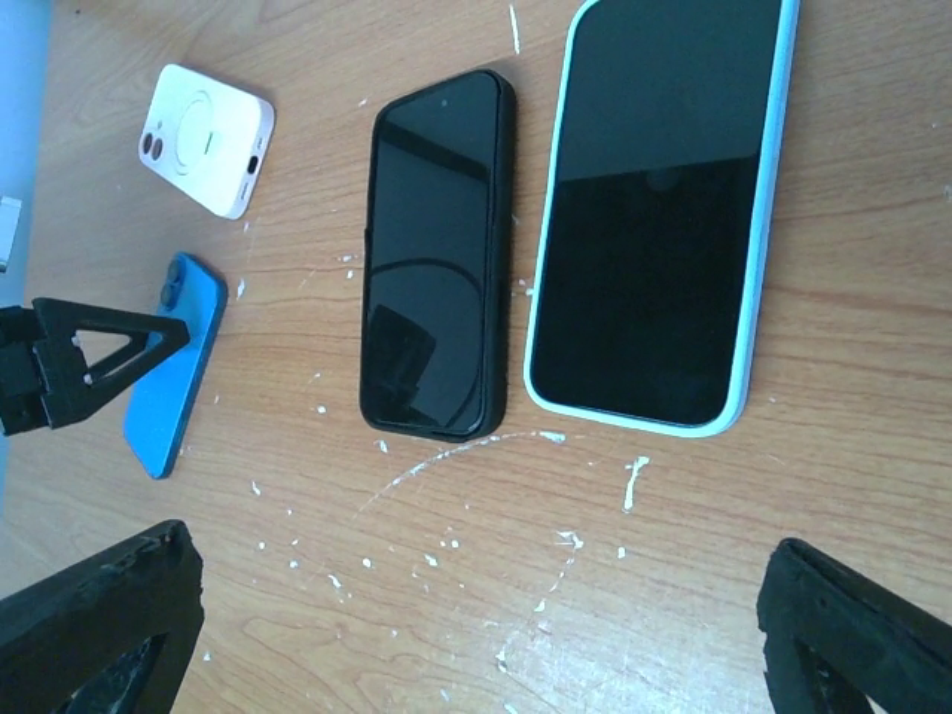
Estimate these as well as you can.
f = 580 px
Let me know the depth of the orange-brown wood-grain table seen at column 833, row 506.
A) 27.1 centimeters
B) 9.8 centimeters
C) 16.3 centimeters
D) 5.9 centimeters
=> C)
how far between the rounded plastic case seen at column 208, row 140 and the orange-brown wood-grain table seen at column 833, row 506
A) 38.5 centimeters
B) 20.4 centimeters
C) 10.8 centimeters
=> A)
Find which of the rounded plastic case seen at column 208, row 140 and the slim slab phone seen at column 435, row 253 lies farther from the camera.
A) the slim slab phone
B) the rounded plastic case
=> B)
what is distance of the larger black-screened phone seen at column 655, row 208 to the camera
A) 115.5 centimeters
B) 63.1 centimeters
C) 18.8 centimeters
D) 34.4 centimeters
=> C)
